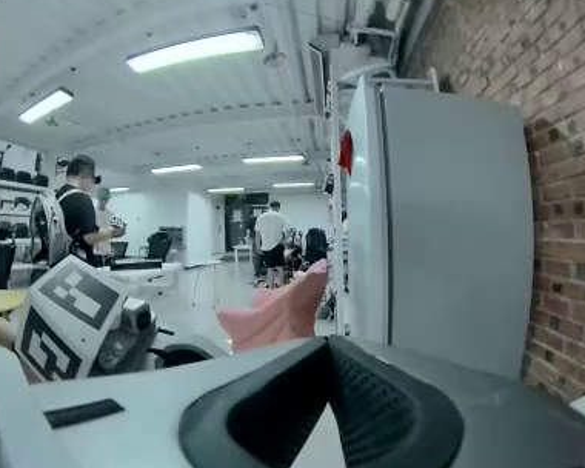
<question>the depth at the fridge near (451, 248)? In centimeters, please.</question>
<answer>52.2 centimeters</answer>
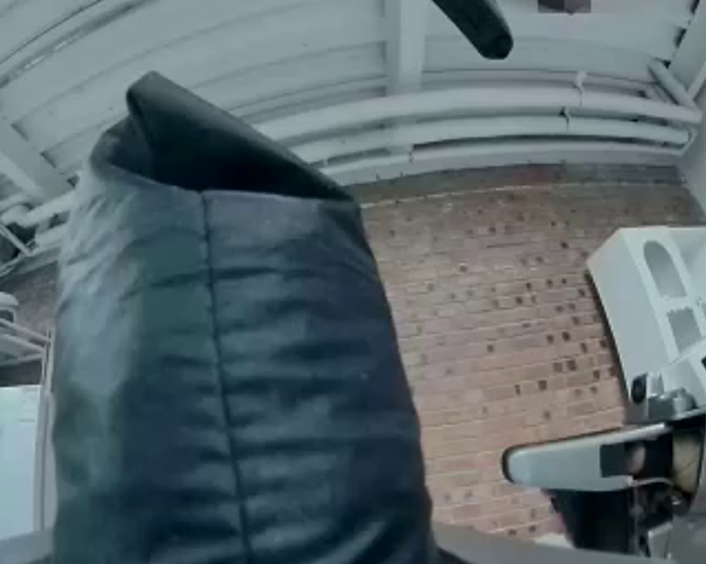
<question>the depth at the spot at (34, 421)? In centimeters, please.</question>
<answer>58.4 centimeters</answer>
